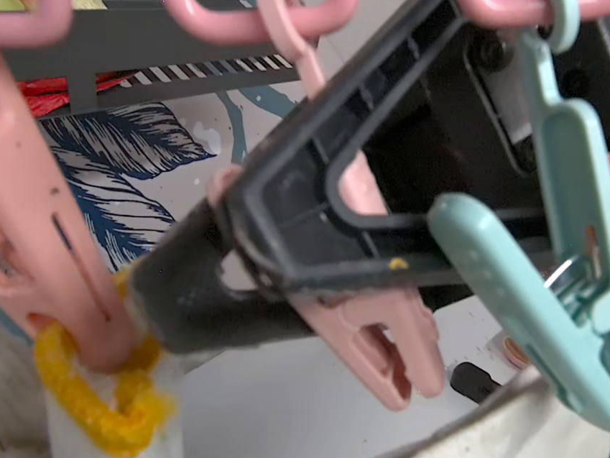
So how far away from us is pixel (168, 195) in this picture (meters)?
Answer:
around 0.604 m
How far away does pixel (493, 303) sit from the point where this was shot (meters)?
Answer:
around 0.076 m
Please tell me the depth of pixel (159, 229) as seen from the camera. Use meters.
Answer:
around 0.608 m
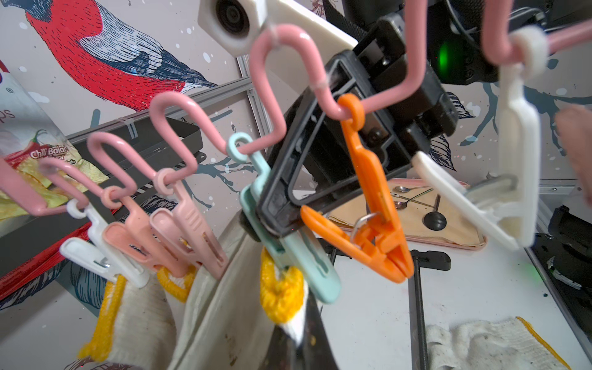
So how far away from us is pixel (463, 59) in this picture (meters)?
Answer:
around 0.160 m
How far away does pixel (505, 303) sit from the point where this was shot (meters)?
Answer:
around 0.379 m
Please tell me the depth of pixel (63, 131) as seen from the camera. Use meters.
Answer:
around 0.359 m
